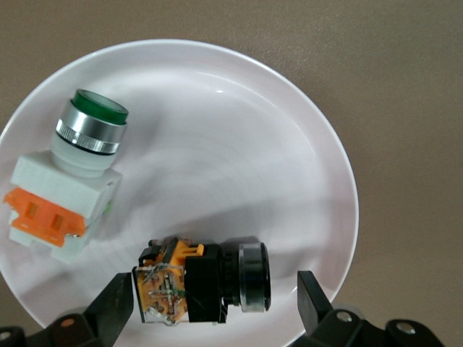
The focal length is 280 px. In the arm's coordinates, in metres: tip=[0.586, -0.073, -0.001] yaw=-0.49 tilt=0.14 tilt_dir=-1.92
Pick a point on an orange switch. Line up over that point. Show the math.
Orange switch: pixel (200, 283)
Where the gripper would land: (214, 276)
Error right in the picture: about -0.006 m
Error up in the picture: about 0.013 m (measured parallel to the ground, though from here the point appears below the landing spot)
Picture right, in the arm's axes = (cos(yaw), sin(yaw)) = (cos(-0.49), sin(-0.49)) = (0.882, -0.471)
Picture up, in the arm's axes = (-sin(yaw), cos(yaw)) = (0.471, 0.882)
Move = error right * picture right + error up * picture up = -0.006 * (0.882, -0.471) + 0.013 * (0.471, 0.882) = (0.001, 0.014) m
Goal = tip + move = (0.586, -0.073) + (0.001, 0.014) = (0.587, -0.059) m
Length of the move = sqrt(0.001^2 + 0.014^2) = 0.014 m
Lined up before moving (within 0.02 m)? 0.014 < 0.02, so yes
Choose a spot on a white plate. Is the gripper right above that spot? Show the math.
White plate: pixel (289, 145)
Where the gripper would land: (214, 276)
Error right in the picture: about 0.041 m
Error up in the picture: about 0.076 m
Picture right, in the arm's axes = (cos(yaw), sin(yaw)) = (cos(-0.49), sin(-0.49)) = (0.882, -0.471)
Picture up, in the arm's axes = (-sin(yaw), cos(yaw)) = (0.471, 0.882)
Move = error right * picture right + error up * picture up = 0.041 * (0.882, -0.471) + 0.076 * (0.471, 0.882) = (0.072, 0.048) m
Goal = tip + move = (0.586, -0.073) + (0.072, 0.048) = (0.658, -0.025) m
Length of the move = sqrt(0.072^2 + 0.048^2) = 0.087 m
Lined up (within 0.02 m)? 0.087 >= 0.02, so no
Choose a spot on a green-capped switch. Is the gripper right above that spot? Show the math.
Green-capped switch: pixel (68, 181)
Where the gripper would land: (214, 276)
Error right in the picture: about -0.061 m
Error up in the picture: about 0.066 m
Picture right, in the arm's axes = (cos(yaw), sin(yaw)) = (cos(-0.49), sin(-0.49)) = (0.882, -0.471)
Picture up, in the arm's axes = (-sin(yaw), cos(yaw)) = (0.471, 0.882)
Move = error right * picture right + error up * picture up = -0.061 * (0.882, -0.471) + 0.066 * (0.471, 0.882) = (-0.023, 0.087) m
Goal = tip + move = (0.586, -0.073) + (-0.023, 0.087) = (0.563, 0.014) m
Length of the move = sqrt((-0.023)^2 + 0.087^2) = 0.090 m
Lined up (within 0.02 m)? 0.090 >= 0.02, so no
